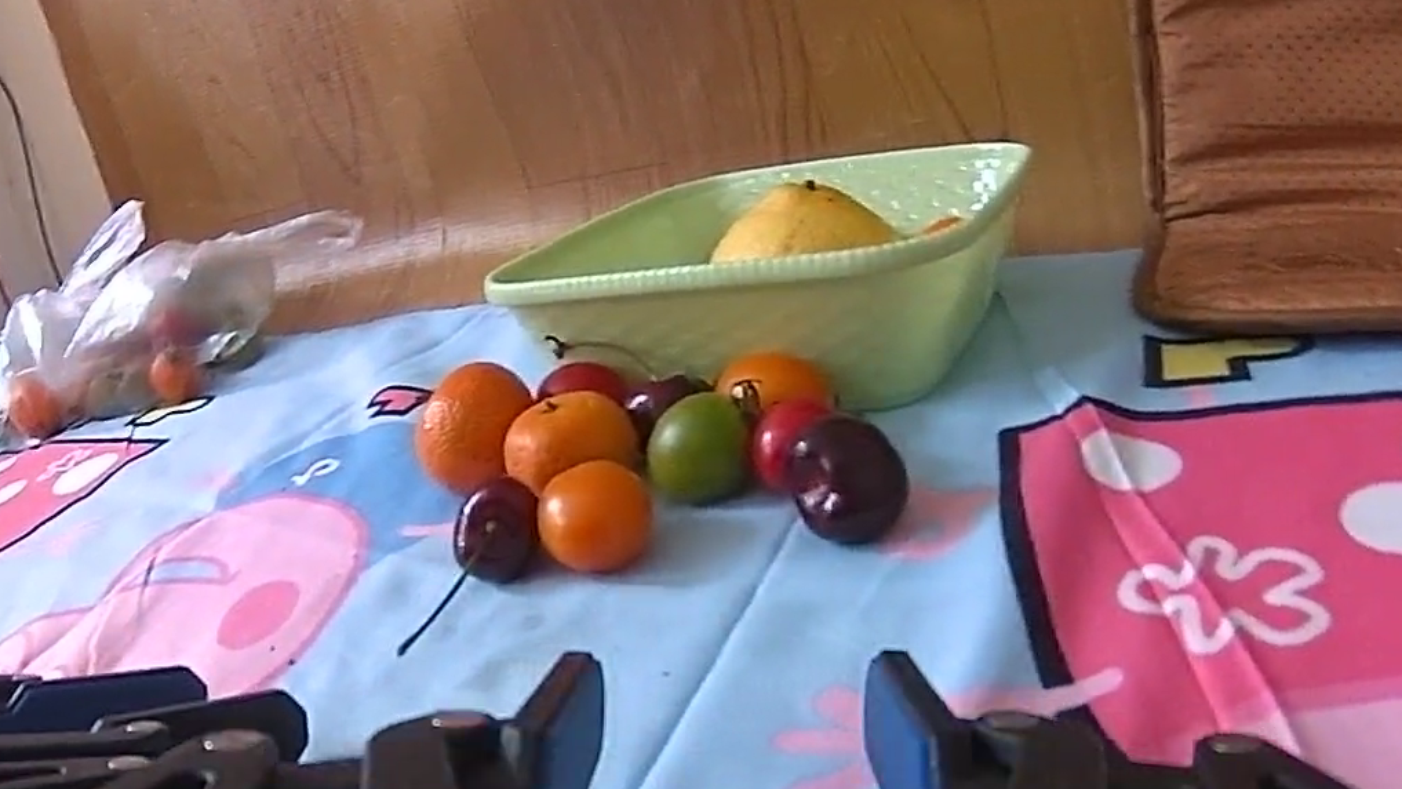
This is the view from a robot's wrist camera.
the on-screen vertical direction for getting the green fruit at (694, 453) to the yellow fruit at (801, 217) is up
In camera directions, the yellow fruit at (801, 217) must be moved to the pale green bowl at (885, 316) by 2.2 cm right, 3.2 cm down and 1.9 cm back.
